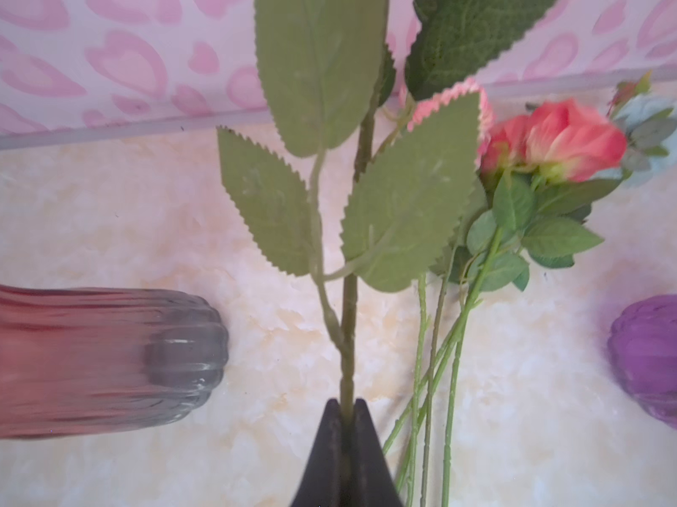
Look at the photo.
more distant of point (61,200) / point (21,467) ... point (61,200)
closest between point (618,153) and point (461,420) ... point (618,153)
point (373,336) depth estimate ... 276 millimeters
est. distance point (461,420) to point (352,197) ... 260 millimeters
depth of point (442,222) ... 72 millimeters
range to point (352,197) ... 74 millimeters
